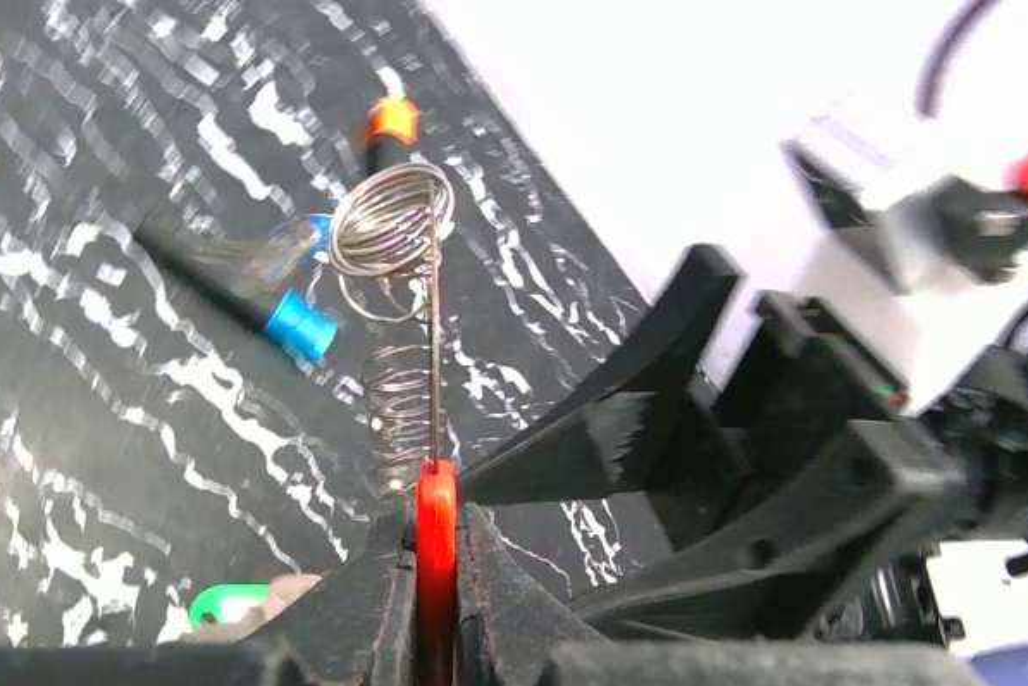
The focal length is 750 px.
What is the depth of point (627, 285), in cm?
64.7
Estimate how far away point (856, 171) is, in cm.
18.0
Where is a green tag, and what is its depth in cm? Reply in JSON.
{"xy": [226, 602], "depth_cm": 30.7}
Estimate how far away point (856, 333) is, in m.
0.21
